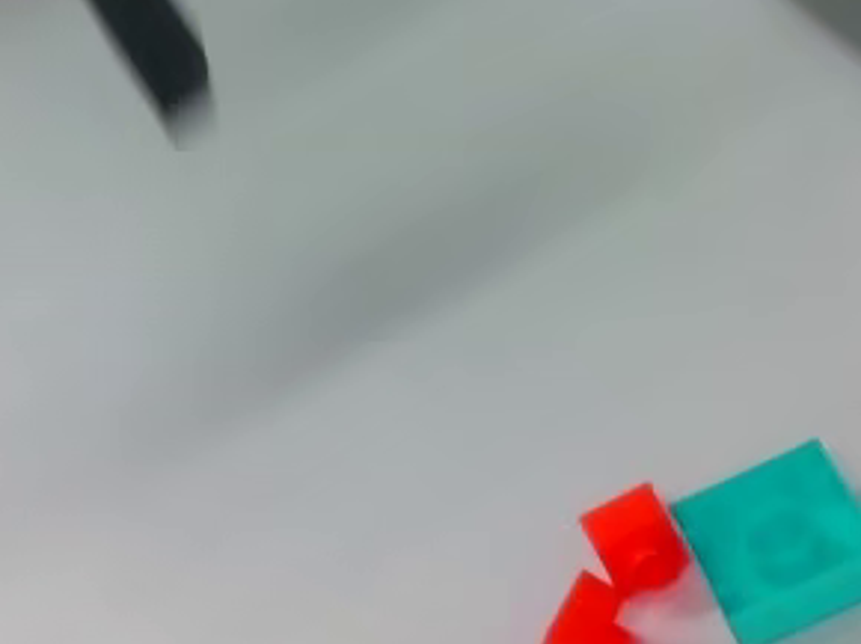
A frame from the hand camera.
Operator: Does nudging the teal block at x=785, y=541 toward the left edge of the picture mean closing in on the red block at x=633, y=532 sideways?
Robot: yes
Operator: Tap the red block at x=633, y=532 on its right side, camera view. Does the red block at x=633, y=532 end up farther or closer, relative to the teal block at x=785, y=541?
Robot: farther
